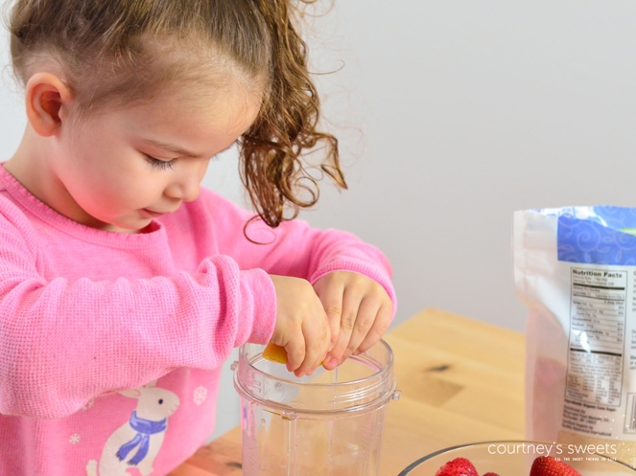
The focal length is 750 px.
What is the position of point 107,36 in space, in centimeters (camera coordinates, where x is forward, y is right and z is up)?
(57, -16, 15)

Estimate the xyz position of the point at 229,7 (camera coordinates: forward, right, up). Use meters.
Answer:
(0.61, -0.07, 0.19)

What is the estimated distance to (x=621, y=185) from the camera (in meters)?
1.26

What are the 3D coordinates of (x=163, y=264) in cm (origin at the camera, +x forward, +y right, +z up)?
(76, -16, -3)

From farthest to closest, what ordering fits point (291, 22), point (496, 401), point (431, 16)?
point (431, 16)
point (496, 401)
point (291, 22)

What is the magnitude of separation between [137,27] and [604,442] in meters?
0.49

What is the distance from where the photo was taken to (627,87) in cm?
121

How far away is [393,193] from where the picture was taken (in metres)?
1.50

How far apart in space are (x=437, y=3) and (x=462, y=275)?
0.51m

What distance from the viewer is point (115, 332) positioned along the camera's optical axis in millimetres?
508

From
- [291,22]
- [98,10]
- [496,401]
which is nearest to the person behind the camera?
[98,10]

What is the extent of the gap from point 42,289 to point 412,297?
3.62ft

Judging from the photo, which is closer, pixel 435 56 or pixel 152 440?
pixel 152 440

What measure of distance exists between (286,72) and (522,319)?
0.91 meters

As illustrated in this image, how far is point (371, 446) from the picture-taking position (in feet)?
2.02

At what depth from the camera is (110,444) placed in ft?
2.37

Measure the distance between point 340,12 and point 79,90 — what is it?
0.93 m

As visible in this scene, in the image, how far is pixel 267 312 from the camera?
0.55 metres

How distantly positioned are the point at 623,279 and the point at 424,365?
13.5 inches

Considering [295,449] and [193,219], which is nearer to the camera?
[295,449]

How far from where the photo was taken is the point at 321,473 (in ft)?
2.00

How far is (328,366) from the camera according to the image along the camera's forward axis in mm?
601

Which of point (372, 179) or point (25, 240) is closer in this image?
point (25, 240)
